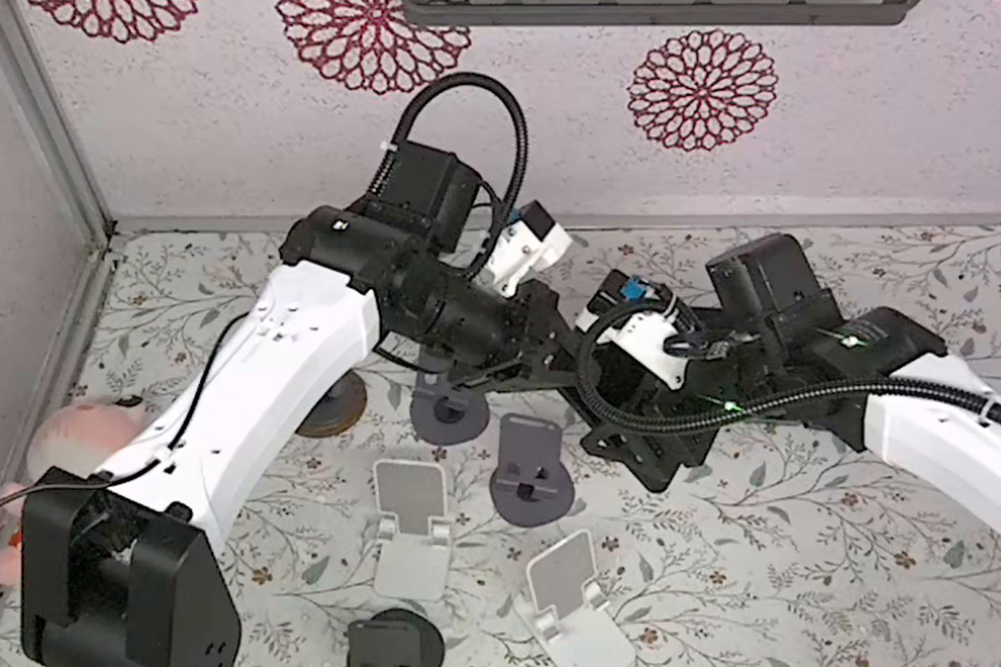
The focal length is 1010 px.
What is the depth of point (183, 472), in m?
0.50
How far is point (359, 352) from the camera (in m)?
0.60
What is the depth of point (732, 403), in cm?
71.1
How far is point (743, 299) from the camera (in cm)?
67.8
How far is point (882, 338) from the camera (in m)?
0.62
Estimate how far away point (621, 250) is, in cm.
121.6
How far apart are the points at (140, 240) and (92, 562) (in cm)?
78.3
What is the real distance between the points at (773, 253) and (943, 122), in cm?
63.0
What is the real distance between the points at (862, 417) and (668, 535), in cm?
41.3
